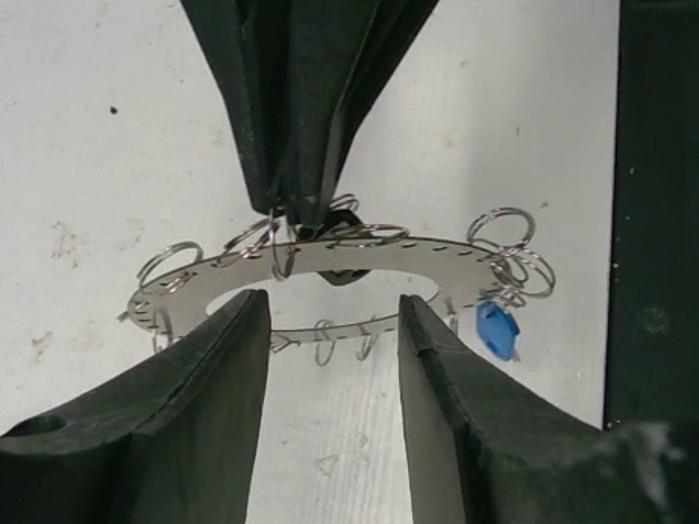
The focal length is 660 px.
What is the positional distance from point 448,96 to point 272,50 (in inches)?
11.28

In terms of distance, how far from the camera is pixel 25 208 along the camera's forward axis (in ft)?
1.52

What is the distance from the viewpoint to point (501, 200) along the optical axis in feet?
1.28

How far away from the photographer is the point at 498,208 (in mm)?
391

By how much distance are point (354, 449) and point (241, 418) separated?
0.27 m

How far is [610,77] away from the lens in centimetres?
39.4

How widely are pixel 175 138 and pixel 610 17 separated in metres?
0.30

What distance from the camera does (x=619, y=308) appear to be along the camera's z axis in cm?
36.2

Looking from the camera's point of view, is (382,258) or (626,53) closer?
(382,258)

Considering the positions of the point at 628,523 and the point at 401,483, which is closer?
the point at 628,523

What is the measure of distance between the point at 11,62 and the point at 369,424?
0.39m

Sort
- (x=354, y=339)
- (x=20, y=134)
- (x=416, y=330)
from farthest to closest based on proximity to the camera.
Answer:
1. (x=20, y=134)
2. (x=354, y=339)
3. (x=416, y=330)

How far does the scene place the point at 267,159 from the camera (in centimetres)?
16.4

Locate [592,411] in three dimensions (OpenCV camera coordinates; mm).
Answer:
(130, 80, 355)

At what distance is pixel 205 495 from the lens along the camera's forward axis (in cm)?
9.1

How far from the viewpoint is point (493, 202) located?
39.2 centimetres

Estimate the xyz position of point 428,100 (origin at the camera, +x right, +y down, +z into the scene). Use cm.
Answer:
(5.1, -10.4, 41.6)
